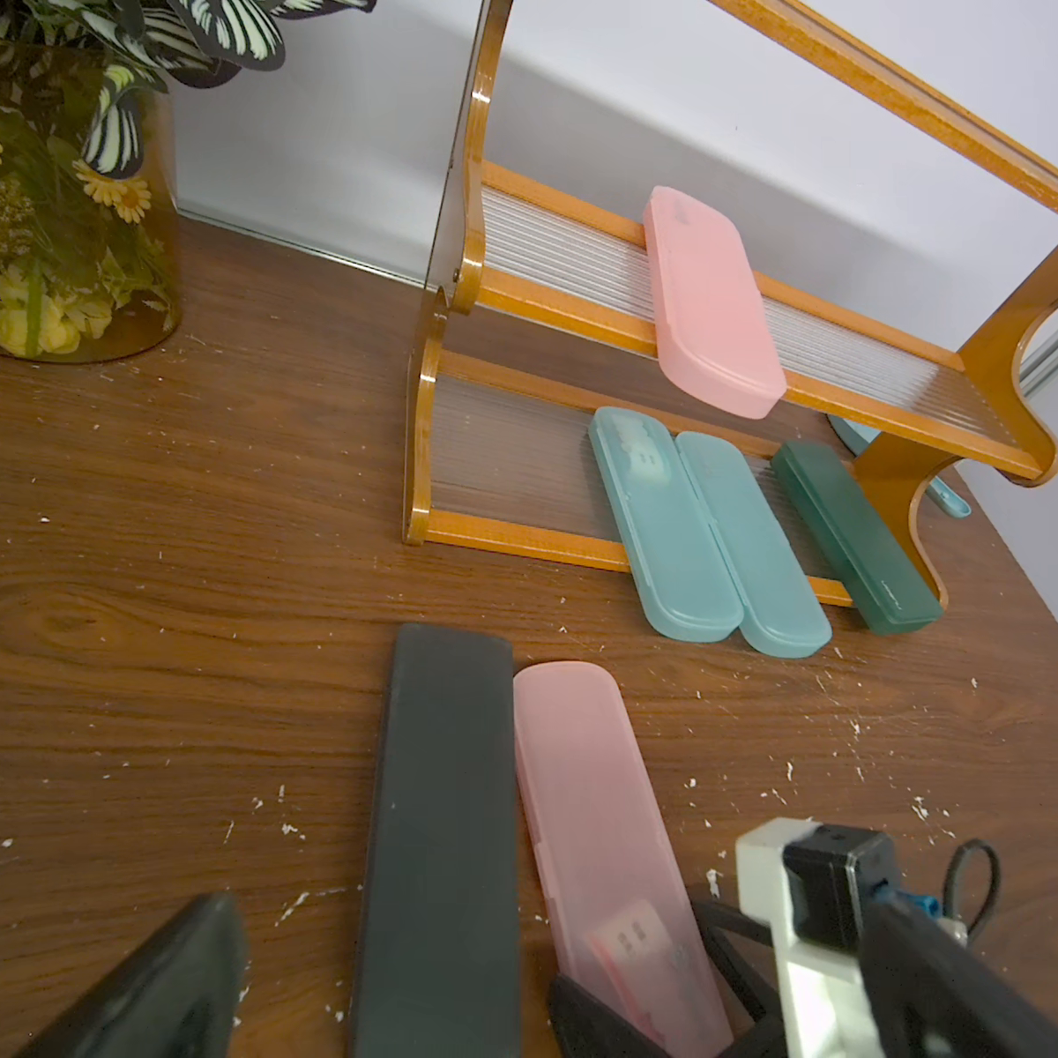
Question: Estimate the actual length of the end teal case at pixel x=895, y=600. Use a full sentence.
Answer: Taking its longest dimension, the end teal case at pixel x=895, y=600 measures about 19.4 centimeters.

